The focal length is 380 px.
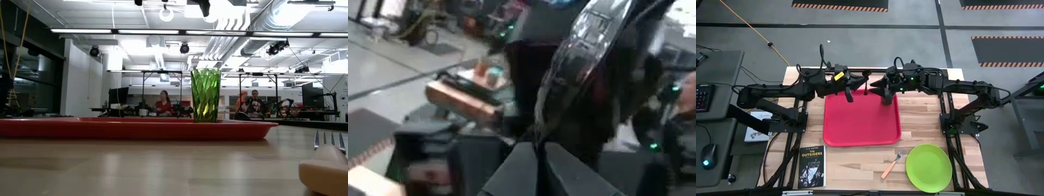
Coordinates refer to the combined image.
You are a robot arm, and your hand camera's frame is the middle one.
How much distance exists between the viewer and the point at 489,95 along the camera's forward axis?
1.87 m

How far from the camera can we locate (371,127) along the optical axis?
117.32 inches

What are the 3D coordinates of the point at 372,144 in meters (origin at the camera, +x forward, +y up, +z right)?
(2.754, -0.340, -1.100)

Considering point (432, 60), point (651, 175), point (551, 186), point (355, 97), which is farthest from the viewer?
point (432, 60)

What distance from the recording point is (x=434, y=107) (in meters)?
2.42

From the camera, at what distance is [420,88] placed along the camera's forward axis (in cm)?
435.2

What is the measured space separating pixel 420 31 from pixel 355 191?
525.9 cm

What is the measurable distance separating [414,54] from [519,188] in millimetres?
5645

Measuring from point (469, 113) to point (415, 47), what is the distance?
440.3cm

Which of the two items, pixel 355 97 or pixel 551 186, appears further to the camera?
pixel 355 97

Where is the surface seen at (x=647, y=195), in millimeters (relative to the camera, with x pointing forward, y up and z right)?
(172, -43, 55)

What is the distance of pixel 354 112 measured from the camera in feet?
10.26

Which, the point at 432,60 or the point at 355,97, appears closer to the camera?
the point at 355,97

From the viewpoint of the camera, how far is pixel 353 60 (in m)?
4.31

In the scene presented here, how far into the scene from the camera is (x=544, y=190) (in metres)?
0.09

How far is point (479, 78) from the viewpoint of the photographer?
1963 mm

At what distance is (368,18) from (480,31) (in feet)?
5.48
